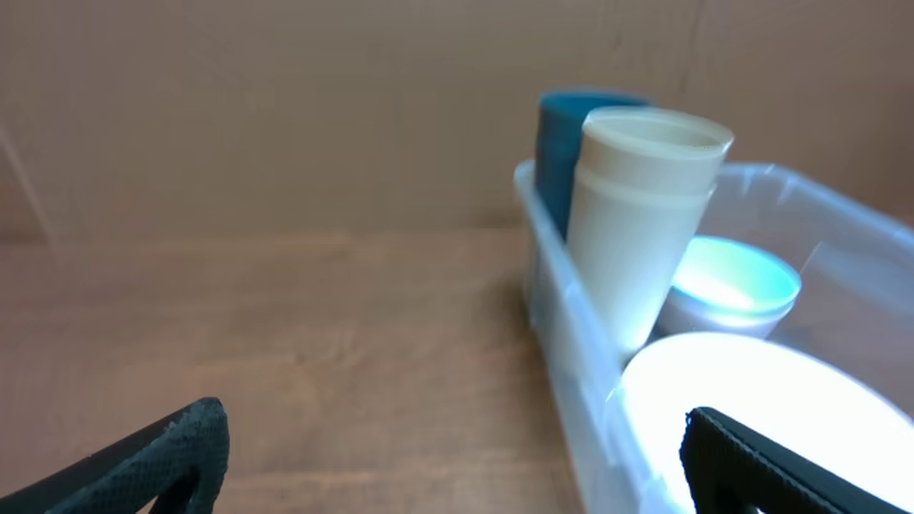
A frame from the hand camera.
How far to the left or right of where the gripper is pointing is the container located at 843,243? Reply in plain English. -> The left-right offset of the container located at 843,243 with respect to the end effector is 32.5 centimeters right.
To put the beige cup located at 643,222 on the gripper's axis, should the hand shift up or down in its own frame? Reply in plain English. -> For pointing at the beige cup located at 643,222, the required vertical shift in the end effector's frame is down.
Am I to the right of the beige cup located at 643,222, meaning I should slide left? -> no
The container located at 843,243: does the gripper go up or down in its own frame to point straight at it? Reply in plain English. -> In the gripper frame, pointing straight at the container located at 843,243 requires the gripper to move down.
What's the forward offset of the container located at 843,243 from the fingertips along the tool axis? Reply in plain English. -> Along the tool axis, the container located at 843,243 sits beyond the tool tip by 28.4 centimeters.
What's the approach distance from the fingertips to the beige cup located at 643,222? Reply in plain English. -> Along where the gripper points, the separation between its tips and the beige cup located at 643,222 is 20.3 centimeters.
